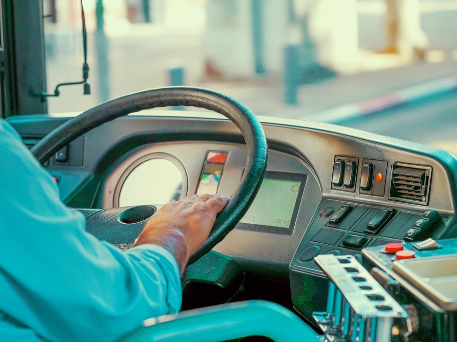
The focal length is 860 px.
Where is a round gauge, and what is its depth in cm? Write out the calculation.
Pixel: (153, 181)
Endpoints: (119, 192), (184, 173)
Apparent span = √((184 - 119)² + (192 - 173)²) = 68 px
True span ≈ 15.0 cm
Distance from the camera = focal length · true span / apparent span = 860 · 15.0 / 68 = 189.7 cm
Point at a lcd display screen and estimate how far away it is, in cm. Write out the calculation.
Pixel: (275, 204)
Endpoints: (255, 230), (298, 174)
Apparent span = √((298 - 255)² + (230 - 174)²) = 71 px
True span ≈ 14.1 cm
Distance from the camera = focal length · true span / apparent span = 860 · 14.1 / 71 = 170.8 cm
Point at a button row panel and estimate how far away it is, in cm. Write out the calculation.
Pixel: (358, 229)
Endpoints: (302, 242), (446, 218)
Apparent span = √((446 - 302)² + (242 - 218)²) = 146 px
True span ≈ 26.6 cm
Distance from the camera = focal length · true span / apparent span = 860 · 26.6 / 146 = 156.7 cm
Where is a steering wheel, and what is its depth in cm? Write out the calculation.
Pixel: (177, 99)
Endpoints: (70, 119), (265, 168)
Apparent span = √((265 - 70)² + (168 - 119)²) = 201 px
True span ≈ 34.0 cm
Distance from the camera = focal length · true span / apparent span = 860 · 34.0 / 201 = 145.5 cm
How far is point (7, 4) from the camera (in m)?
2.09
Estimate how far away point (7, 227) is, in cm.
101.9
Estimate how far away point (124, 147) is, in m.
1.94
